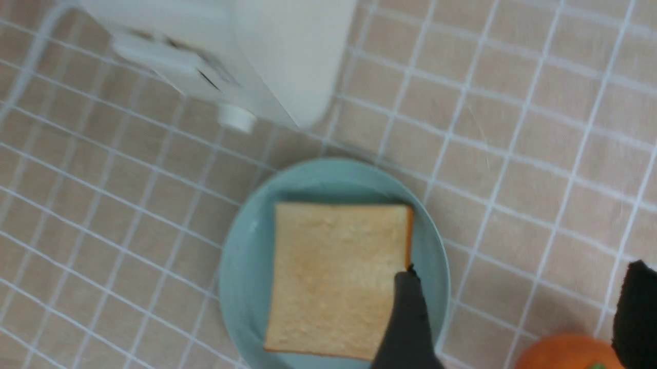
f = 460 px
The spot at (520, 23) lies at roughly 39 centimeters from the camera.
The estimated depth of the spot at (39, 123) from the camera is 49 centimeters.
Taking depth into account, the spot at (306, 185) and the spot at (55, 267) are 27 centimeters apart.
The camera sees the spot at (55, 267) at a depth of 46 centimeters.
